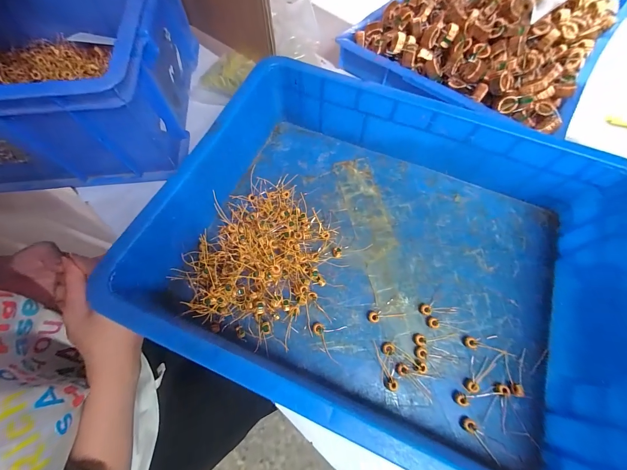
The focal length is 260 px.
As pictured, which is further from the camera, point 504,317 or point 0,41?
point 0,41

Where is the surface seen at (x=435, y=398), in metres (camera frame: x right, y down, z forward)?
(0.117, 0.158, 0.254)

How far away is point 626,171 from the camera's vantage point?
25.8 cm

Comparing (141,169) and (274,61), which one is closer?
(274,61)

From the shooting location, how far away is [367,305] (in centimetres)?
29.0

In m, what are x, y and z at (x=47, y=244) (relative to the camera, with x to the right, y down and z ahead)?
(-0.318, 0.012, 0.316)

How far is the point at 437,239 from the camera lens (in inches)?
12.70

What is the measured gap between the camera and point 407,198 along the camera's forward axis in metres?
0.345

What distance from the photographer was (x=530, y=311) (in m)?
0.291

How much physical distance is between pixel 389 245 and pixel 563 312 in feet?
0.617

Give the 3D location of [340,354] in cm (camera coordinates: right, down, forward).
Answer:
(2.8, 12.1, 26.8)

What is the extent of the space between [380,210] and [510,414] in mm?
239

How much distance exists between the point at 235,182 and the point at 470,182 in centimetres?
31.2

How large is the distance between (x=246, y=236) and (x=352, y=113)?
0.202m

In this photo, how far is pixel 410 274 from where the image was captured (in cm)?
30.2

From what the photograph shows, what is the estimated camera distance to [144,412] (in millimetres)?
358

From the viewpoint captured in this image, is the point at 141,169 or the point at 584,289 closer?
the point at 584,289

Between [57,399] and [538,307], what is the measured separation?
0.472 meters

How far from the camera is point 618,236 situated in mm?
251

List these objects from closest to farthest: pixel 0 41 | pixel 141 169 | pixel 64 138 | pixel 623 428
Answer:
pixel 623 428 < pixel 64 138 < pixel 141 169 < pixel 0 41

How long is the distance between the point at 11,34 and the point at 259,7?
377mm

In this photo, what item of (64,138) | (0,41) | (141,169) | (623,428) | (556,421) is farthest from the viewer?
(0,41)

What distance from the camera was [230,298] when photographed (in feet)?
0.880
